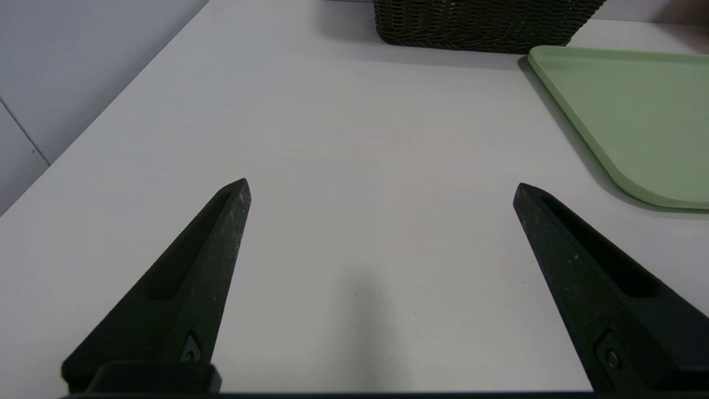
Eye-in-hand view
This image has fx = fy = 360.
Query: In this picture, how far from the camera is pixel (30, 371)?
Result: 16.5 centimeters
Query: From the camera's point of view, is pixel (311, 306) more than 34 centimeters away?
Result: no
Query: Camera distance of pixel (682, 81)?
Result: 40.5 centimeters
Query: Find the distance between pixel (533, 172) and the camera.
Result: 28.3 centimeters
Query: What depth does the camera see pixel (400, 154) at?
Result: 29.1 centimeters
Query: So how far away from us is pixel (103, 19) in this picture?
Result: 32.7 centimeters
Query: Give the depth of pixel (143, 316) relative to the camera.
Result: 6.9 centimeters
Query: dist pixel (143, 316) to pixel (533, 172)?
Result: 28.6 centimeters
